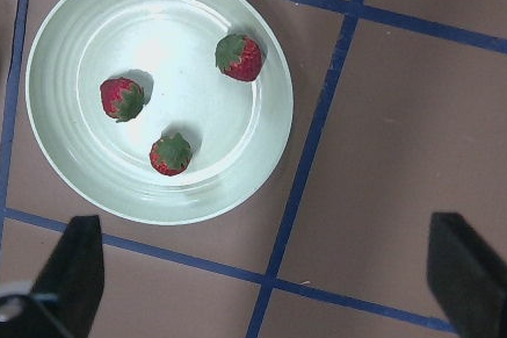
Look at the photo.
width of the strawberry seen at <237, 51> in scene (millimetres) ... 31
